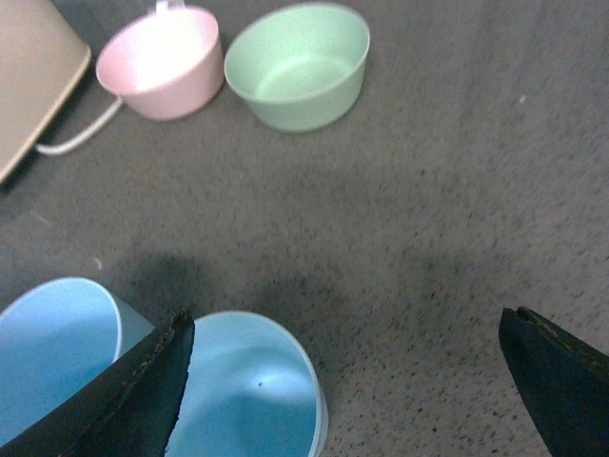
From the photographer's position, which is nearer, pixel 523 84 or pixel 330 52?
pixel 523 84

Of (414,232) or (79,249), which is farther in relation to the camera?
(79,249)

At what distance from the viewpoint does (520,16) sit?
0.33 meters

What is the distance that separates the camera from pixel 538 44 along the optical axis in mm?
311

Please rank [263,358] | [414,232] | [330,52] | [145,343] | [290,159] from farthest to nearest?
[330,52] → [290,159] → [414,232] → [263,358] → [145,343]

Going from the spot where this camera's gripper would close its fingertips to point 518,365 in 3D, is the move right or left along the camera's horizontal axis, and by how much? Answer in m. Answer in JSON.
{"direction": "right", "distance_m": 0.045}

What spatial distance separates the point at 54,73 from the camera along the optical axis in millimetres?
364

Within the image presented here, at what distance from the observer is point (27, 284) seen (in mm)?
300

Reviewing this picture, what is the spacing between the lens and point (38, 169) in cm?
36.3

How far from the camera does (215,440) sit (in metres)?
0.20

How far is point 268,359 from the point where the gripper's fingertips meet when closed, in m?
0.13

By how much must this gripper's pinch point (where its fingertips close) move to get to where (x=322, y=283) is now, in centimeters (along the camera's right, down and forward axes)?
(0.3, 1.0, 14.7)

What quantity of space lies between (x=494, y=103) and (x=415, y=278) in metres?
0.16

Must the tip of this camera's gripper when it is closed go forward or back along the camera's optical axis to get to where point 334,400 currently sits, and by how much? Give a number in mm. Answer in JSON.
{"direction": "forward", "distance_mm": 113}

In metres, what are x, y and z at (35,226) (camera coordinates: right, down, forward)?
(-0.236, -0.006, 0.328)

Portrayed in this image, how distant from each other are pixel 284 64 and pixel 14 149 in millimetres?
259

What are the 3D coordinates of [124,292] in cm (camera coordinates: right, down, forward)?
(-13.3, 4.4, 27.7)

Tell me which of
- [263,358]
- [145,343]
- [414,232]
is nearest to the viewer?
[145,343]

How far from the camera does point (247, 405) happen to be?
21.5 cm

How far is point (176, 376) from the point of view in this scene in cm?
9.0

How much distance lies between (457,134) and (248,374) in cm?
22.3

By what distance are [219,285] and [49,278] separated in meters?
0.15

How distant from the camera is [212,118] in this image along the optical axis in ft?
1.14

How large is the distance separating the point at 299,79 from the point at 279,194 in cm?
12.5

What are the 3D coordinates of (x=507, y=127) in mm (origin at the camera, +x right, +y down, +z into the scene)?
(149, -78, 277)

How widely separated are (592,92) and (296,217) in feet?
0.78

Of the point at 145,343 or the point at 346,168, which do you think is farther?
the point at 346,168
